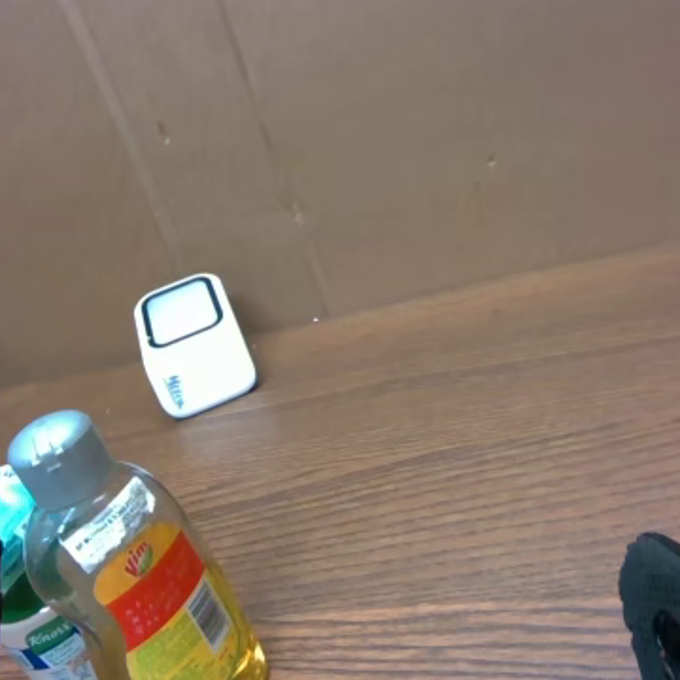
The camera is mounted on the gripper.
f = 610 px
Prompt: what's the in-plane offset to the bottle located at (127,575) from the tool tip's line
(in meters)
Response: Left by 0.076 m, then down by 0.104 m.

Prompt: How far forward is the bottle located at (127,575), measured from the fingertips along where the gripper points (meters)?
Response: 0.098 m.

